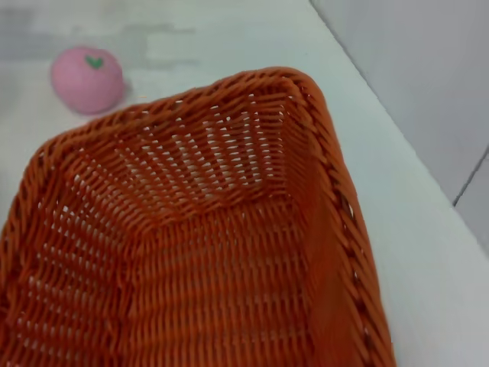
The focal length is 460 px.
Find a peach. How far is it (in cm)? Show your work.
Location: (88, 79)
Opposite edges: (54, 91), (121, 69)
Apparent size = sqrt((121 - 54)^2 + (91 - 69)^2) = 71 px
Real size: about 6.7 cm
Depth = focal length * real size / apparent size = 460 * 6.7 / 71 = 43.4 cm
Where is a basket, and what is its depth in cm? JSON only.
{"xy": [215, 253], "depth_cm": 37.6}
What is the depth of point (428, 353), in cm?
32.9
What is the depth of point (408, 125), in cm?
46.6
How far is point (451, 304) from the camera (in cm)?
35.4
